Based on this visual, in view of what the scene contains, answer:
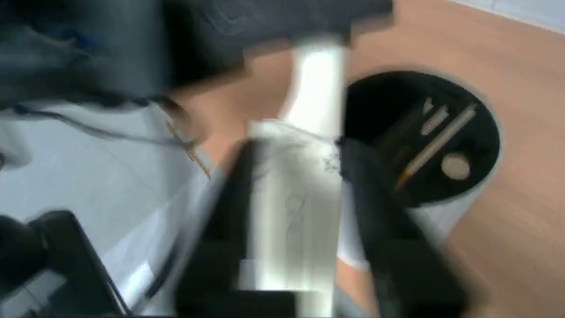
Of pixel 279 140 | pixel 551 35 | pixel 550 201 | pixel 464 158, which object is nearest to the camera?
pixel 279 140

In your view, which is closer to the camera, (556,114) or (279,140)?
(279,140)

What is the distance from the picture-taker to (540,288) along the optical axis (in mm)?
358

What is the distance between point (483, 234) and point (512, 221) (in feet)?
0.14

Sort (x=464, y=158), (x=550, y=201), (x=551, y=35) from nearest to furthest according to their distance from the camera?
1. (x=464, y=158)
2. (x=550, y=201)
3. (x=551, y=35)

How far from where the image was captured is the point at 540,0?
528mm

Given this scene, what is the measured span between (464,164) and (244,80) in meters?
0.48

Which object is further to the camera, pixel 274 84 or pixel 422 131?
pixel 274 84

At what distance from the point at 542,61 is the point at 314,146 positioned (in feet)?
2.03

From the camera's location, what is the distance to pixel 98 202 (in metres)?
1.36

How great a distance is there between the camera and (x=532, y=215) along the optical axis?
15.79 inches

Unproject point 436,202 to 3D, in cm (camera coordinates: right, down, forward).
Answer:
(11.5, 3.2, 23.4)

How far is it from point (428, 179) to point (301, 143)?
0.17 meters

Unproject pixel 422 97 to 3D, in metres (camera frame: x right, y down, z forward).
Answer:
(0.130, -0.057, 0.286)

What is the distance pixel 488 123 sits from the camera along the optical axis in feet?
0.84

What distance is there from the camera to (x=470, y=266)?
0.38 m

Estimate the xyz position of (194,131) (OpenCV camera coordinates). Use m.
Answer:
(-0.169, -0.054, 0.589)

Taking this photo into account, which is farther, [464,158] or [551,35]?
[551,35]

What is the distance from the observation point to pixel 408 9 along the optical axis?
0.68m

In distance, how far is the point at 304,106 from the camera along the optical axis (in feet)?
0.40

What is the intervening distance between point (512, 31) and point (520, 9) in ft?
0.12

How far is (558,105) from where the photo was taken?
18.89 inches

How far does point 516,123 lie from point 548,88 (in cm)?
9.4
